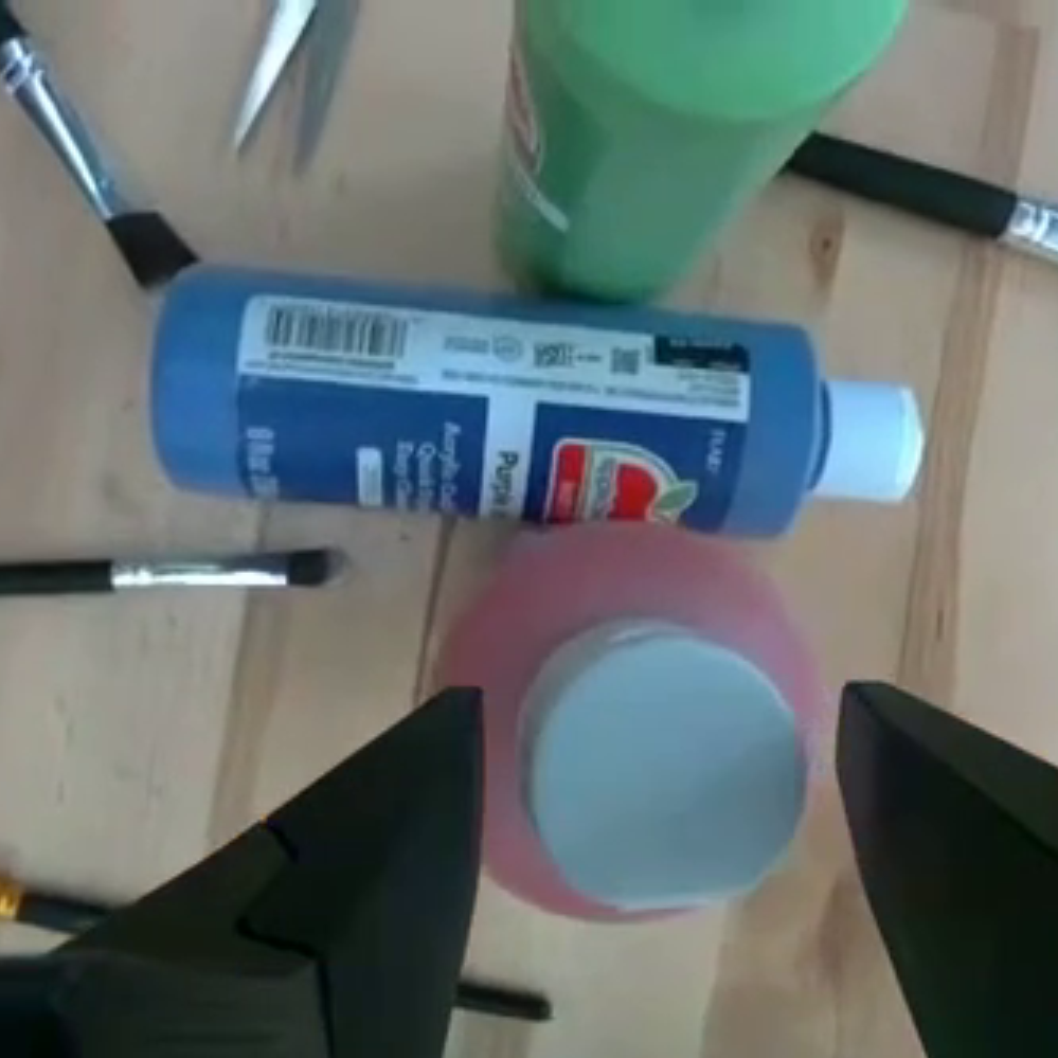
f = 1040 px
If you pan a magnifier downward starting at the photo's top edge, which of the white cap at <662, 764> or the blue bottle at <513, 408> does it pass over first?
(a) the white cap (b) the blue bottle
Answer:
b
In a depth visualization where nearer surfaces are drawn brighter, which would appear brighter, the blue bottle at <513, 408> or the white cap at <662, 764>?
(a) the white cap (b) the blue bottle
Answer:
a
